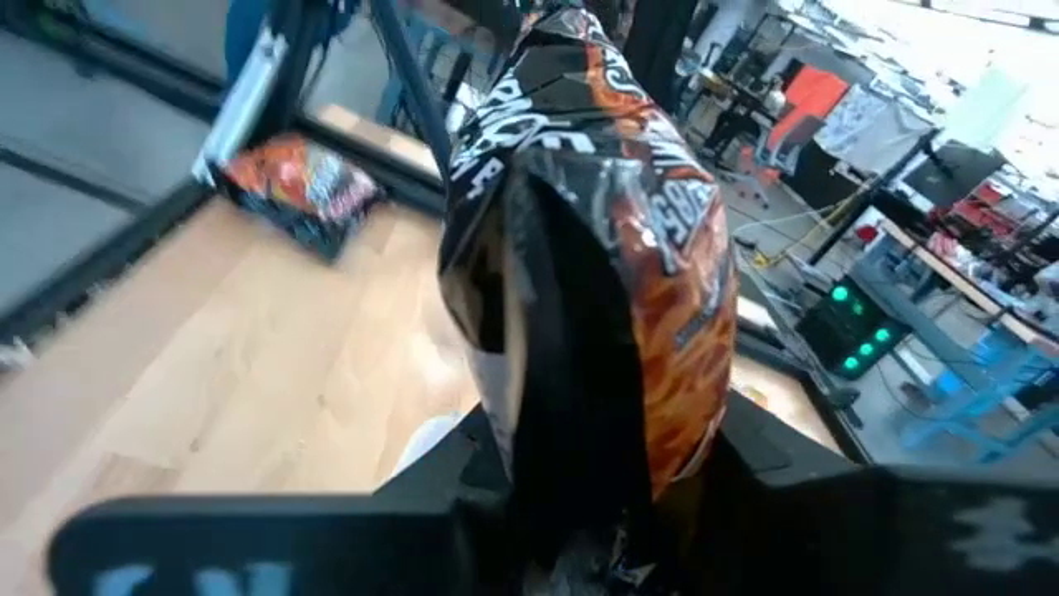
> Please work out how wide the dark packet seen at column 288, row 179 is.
0.113 m
